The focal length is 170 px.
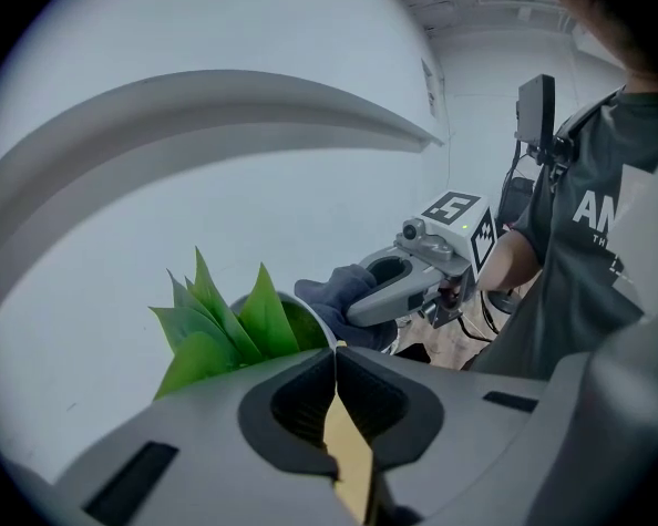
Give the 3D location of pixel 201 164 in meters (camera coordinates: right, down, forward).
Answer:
(-0.316, -0.245, 0.323)

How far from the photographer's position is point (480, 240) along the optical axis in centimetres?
13.0

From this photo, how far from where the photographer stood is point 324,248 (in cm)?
72.6

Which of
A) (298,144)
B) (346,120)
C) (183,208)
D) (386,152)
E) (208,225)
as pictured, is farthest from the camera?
(386,152)

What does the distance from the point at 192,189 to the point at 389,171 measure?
107.6 cm

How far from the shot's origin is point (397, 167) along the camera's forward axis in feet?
3.482

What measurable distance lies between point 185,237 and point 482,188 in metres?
2.645

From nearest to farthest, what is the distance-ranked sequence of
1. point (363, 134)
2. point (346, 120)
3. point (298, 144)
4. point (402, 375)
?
point (402, 375)
point (298, 144)
point (346, 120)
point (363, 134)

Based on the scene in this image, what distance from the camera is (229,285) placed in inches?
18.20

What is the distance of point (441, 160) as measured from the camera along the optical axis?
1.664 meters

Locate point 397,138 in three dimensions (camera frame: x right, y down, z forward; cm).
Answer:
(47.3, -88.0, 97.6)

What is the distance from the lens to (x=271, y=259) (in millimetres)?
553

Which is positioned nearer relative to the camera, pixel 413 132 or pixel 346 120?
pixel 346 120

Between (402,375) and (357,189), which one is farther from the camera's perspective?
(357,189)

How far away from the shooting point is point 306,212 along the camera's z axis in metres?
0.609

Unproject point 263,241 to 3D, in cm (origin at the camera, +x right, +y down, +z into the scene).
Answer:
(-21.1, -6.8, 51.4)

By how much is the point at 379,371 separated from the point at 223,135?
554 millimetres

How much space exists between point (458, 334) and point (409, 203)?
1217 millimetres

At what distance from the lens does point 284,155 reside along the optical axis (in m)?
0.480

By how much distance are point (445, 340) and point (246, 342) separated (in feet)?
4.907

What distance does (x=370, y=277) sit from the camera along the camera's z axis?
17.0 centimetres

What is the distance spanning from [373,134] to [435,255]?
95.0cm

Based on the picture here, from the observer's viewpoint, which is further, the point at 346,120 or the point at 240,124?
the point at 346,120
